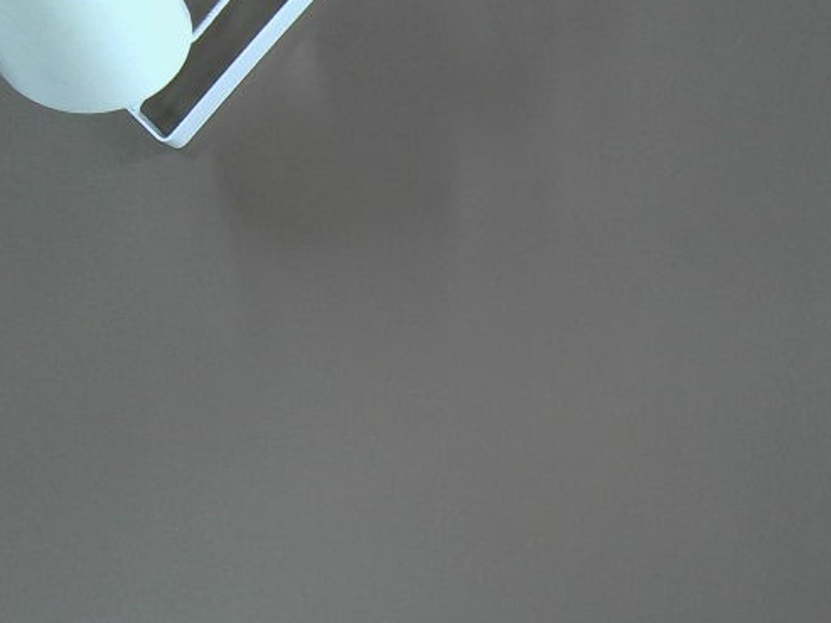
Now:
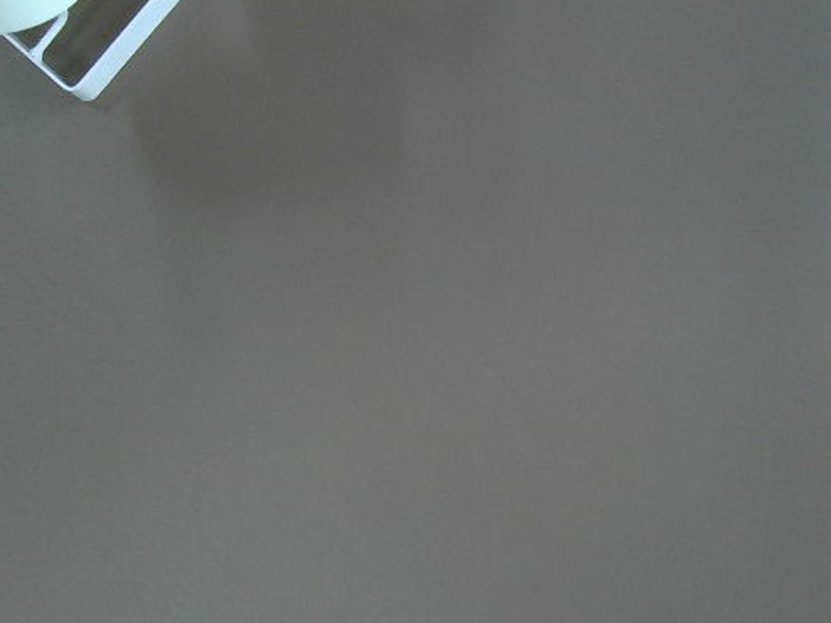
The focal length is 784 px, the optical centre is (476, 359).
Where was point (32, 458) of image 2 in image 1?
[122, 462]
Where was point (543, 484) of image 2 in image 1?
[569, 513]
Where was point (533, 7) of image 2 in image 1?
[581, 70]
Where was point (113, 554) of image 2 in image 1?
[187, 550]
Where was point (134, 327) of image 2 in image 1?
[211, 351]
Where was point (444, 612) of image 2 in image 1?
[473, 622]
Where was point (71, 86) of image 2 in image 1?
[165, 137]
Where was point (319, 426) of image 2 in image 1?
[369, 449]
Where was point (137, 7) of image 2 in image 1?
[223, 65]
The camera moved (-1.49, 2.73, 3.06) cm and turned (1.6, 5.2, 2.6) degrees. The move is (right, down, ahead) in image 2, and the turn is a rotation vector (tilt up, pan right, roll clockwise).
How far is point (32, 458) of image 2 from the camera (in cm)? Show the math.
In image 1: (122, 462)
Lens distortion: small
Corrected for the turn = (122, 462) rotated by (-1.6, -5.2, -2.6) degrees = (37, 508)
Disparity in y = 508 - 458 = 50 px
Pixels from centre = 508 - 359 = 149 px
Depth = (focal length * move down - pixels from centre * move ahead) / disparity = (784 * 2.73 - 149 * 3.06) / 50 = (2140.32 - 455.94) / 50 = 1684.38 / 50 = 33.7 cm
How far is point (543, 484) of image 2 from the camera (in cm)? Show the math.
In image 1: (569, 513)
Lens distortion: small
Corrected for the turn = (569, 513) rotated by (-1.6, -5.2, -2.6) degrees = (505, 532)
Disparity in y = 532 - 484 = 48 px
Pixels from centre = 532 - 359 = 173 px
Depth = (focal length * move down - pixels from centre * move ahead) / disparity = (784 * 2.73 - 173 * 3.06) / 48 = (2140.32 - 529.38) / 48 = 1610.94 / 48 = 33.6 cm
